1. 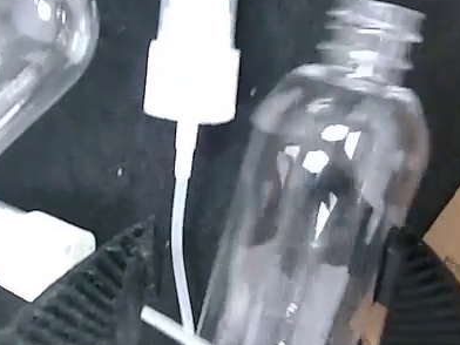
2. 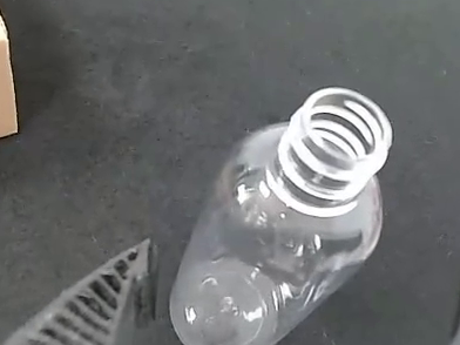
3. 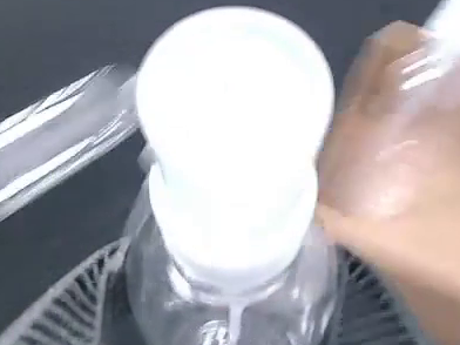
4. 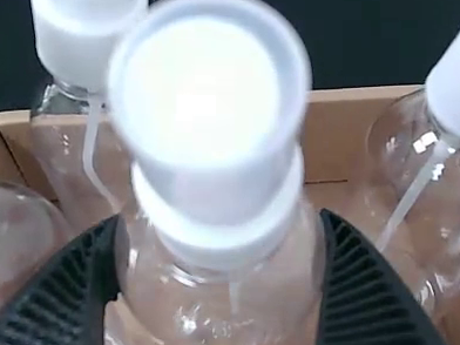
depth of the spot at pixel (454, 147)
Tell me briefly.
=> 11.3cm or so.
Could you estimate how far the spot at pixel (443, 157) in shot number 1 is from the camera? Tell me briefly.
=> The camera is 15.2cm from the spot at pixel (443, 157) in shot number 1.
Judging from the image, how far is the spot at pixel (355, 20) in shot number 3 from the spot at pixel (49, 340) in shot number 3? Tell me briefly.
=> I get 34.7cm.
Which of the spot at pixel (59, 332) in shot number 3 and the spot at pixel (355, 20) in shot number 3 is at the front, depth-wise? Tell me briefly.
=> The spot at pixel (59, 332) in shot number 3.
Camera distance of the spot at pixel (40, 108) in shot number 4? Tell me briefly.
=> Approximately 12.6cm.
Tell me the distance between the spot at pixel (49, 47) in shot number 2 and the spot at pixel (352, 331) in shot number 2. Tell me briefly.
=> Approximately 17.6cm.
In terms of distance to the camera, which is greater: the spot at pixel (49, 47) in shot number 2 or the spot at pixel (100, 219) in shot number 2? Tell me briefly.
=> The spot at pixel (49, 47) in shot number 2 is further away.
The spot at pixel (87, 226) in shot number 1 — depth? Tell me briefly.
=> About 15.9cm.
